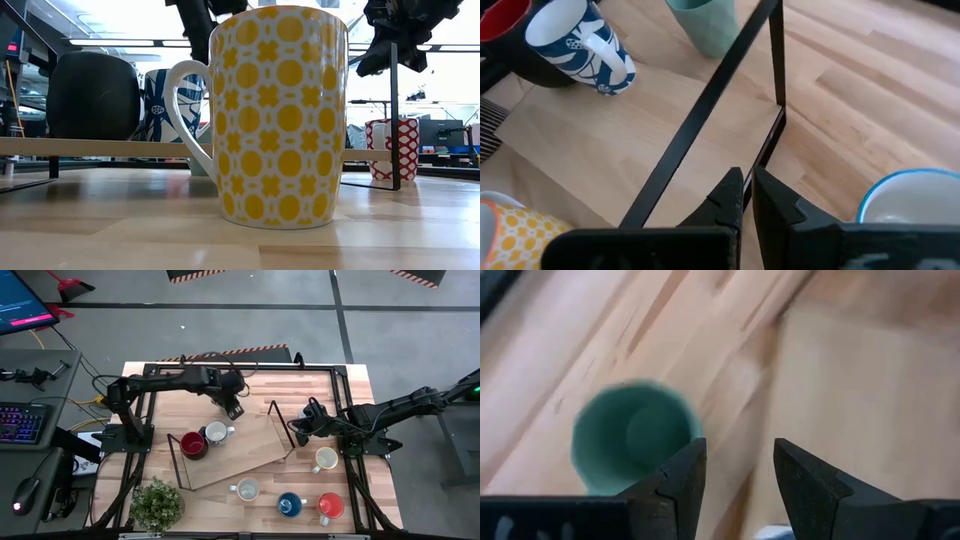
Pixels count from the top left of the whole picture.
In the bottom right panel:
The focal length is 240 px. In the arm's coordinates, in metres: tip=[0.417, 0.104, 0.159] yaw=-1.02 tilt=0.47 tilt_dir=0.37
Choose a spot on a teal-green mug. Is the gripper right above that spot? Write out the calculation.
Teal-green mug: at (630, 438)
Where the gripper would land: (718, 440)
Gap right in the picture ≈ -0.092 m
Gap up in the picture ≈ 0.003 m
Picture right, in the arm's axes = (cos(yaw), sin(yaw)) = (cos(-1.02), sin(-1.02)) = (0.523, -0.852)
Picture up, in the arm's axes = (-sin(yaw), cos(yaw)) = (0.852, 0.523)
Move = gap right · picture right + gap up · picture up = -0.092 · (0.523, -0.852) + 0.003 · (0.852, 0.523) = (-0.046, 0.080) m
Goal = tip + move = (0.417, 0.104) + (-0.046, 0.080) = (0.371, 0.184) m
Length of the move = √((-0.046)² + 0.080²) = 0.092 m
Lined up (within 0.02 m)? 0.092 ≥ 0.02, so no
